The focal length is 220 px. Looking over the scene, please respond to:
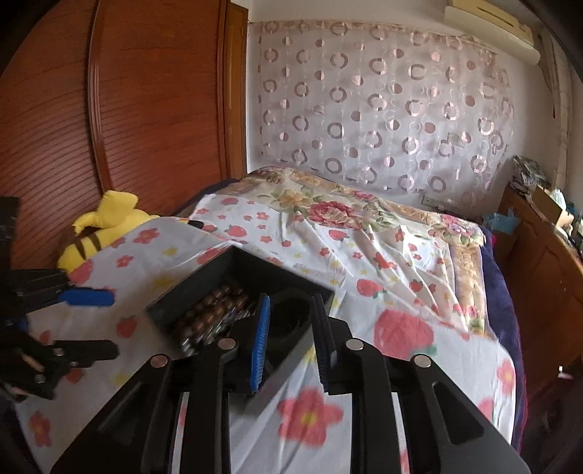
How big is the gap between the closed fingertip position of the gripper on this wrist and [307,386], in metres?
0.104

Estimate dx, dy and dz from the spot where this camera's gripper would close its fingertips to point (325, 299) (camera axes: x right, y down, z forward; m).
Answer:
(0.030, 0.011, 0.065)

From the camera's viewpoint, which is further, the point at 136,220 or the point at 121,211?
the point at 136,220

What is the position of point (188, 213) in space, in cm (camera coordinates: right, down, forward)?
(-42.4, -13.6, 86.1)

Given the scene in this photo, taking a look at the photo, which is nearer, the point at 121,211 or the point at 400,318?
the point at 400,318

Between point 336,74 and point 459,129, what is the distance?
3.546 feet

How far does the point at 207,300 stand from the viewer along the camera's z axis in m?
0.226

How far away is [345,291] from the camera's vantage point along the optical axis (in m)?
0.273

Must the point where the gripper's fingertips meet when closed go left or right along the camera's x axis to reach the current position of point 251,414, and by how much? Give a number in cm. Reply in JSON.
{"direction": "left", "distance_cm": 3.5}

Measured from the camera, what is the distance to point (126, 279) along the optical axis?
26.8 centimetres

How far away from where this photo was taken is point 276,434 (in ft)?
0.450

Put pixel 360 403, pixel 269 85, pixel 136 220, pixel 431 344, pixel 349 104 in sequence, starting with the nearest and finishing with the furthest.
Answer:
1. pixel 360 403
2. pixel 431 344
3. pixel 136 220
4. pixel 349 104
5. pixel 269 85

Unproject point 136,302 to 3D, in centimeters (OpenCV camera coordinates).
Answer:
(-20.2, 7.4, 23.7)

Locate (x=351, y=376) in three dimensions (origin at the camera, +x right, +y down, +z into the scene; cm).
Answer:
(2.1, 4.5, 6.7)

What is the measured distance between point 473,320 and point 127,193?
1.123 m

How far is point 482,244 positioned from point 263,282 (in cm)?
110.3

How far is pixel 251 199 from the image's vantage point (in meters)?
1.007

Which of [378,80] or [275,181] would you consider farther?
[378,80]

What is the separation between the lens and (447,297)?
1.761 feet

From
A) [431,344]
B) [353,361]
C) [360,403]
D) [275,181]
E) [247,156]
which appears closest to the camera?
[360,403]

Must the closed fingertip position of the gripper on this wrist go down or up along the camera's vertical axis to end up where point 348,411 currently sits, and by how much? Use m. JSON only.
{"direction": "down", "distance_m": 0.109}

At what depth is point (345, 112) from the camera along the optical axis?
157.0cm

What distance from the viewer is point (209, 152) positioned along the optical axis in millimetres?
1075

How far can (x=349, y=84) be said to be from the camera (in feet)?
4.628

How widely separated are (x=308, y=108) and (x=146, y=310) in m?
1.977

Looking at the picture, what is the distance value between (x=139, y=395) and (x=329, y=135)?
2.002 metres

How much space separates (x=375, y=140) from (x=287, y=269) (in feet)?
5.834
